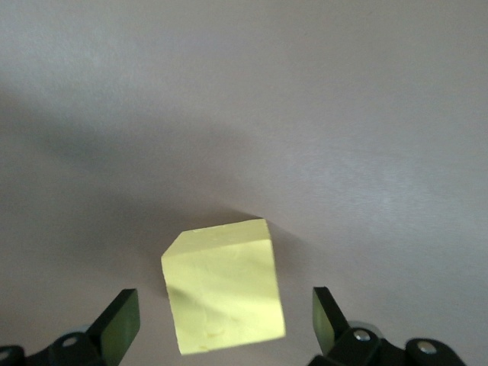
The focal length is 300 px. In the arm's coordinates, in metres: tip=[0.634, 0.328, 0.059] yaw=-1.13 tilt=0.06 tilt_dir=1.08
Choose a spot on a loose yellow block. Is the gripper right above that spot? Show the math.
Loose yellow block: pixel (225, 283)
Where the gripper would land: (226, 291)
Error right in the picture: about -0.001 m
Error up in the picture: about 0.005 m
Picture right, in the arm's axes = (cos(yaw), sin(yaw)) = (cos(-1.13), sin(-1.13)) = (0.427, -0.904)
Picture up, in the arm's axes = (-sin(yaw), cos(yaw)) = (0.904, 0.427)
Move = error right * picture right + error up * picture up = -0.001 * (0.427, -0.904) + 0.005 * (0.904, 0.427) = (0.004, 0.003) m
Target = tip + move = (0.634, 0.328) + (0.004, 0.003) = (0.638, 0.331) m
Distance to move = sqrt(0.004^2 + 0.003^2) = 0.005 m
Lined up (within 0.02 m)? 0.005 < 0.02, so yes
